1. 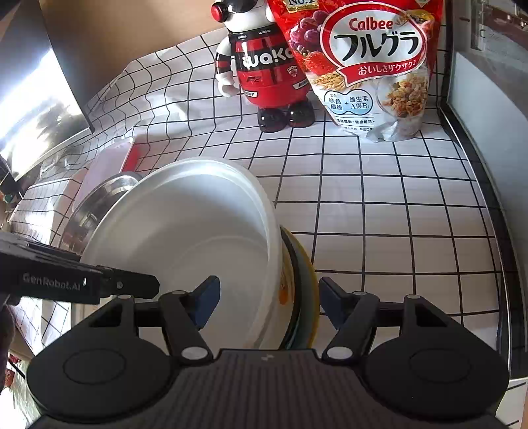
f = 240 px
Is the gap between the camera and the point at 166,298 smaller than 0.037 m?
no
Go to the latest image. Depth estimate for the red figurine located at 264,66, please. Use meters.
Looks like 0.25 m.
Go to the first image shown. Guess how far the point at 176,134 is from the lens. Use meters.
Depth: 0.41 m.
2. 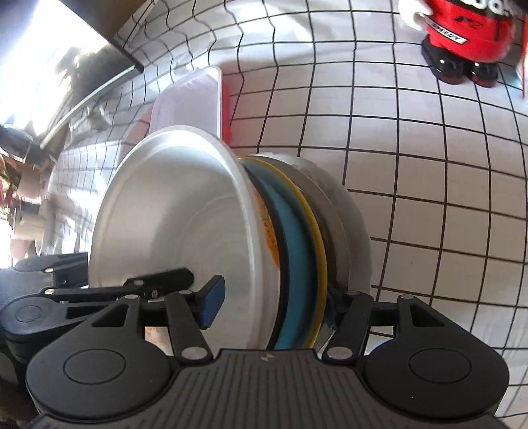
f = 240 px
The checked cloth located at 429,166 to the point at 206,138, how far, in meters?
Around 0.19 m.
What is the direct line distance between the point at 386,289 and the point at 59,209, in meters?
The distance is about 0.80 m.
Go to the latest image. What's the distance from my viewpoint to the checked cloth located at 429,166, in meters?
0.18 m from the camera.
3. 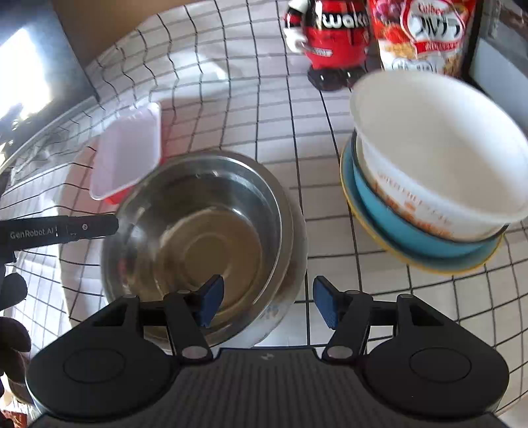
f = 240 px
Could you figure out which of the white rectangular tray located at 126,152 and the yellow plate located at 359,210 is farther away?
Probably the white rectangular tray.
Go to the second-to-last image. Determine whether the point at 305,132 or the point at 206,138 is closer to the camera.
The point at 206,138 is in front.
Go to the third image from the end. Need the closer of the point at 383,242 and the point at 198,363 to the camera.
Pretty sure it's the point at 198,363.
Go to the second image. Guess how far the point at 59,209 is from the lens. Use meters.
Its depth is about 0.53 m.
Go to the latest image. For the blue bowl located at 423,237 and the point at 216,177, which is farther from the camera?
The point at 216,177 is the more distant one.
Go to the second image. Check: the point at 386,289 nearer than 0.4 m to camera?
yes
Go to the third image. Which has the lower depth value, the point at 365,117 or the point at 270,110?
Should be the point at 365,117.
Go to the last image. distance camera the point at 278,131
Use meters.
About 0.30 m.
